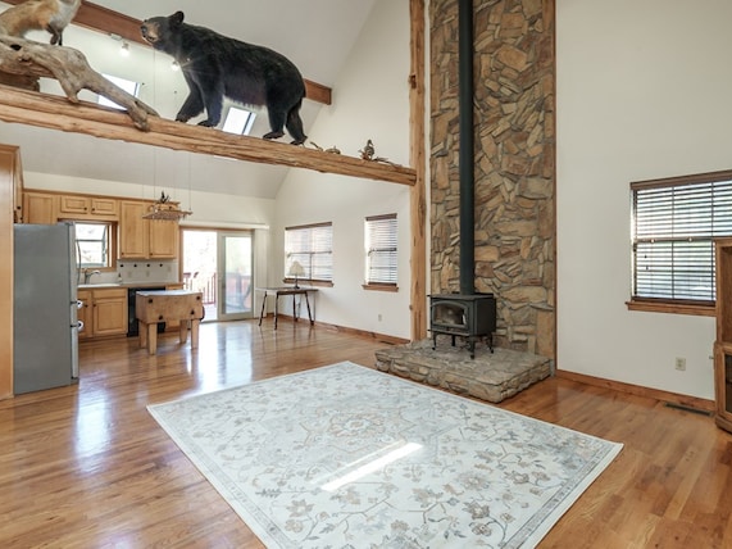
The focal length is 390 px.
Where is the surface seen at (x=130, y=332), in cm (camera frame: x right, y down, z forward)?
(-410, 102, 671)

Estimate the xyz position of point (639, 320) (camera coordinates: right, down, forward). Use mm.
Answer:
(2657, 444, 3870)

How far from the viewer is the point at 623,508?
209 cm

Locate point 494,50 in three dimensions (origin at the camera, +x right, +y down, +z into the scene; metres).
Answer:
(1.59, -2.78, 4.89)

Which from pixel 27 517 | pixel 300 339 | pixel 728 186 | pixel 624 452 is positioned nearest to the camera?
pixel 27 517

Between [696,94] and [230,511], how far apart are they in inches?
188

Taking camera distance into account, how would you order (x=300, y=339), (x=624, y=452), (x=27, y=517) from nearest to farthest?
(x=27, y=517) → (x=624, y=452) → (x=300, y=339)

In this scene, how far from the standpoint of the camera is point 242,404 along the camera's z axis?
3.52 m

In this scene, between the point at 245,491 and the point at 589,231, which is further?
the point at 589,231

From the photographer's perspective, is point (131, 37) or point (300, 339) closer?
point (131, 37)

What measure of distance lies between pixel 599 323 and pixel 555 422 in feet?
4.80

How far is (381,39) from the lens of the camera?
20.7 feet

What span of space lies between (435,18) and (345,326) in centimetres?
502

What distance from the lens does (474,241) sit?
512 cm

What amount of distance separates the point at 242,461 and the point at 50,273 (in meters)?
3.05

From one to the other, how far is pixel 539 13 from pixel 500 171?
1765mm

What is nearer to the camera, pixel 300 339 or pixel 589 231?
pixel 589 231

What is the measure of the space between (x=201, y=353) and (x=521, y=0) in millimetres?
6060

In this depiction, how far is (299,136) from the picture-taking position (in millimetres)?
4469

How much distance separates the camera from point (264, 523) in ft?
6.32

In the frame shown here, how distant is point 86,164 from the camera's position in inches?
253

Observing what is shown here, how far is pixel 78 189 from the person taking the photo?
656 centimetres

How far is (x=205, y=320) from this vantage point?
844 centimetres
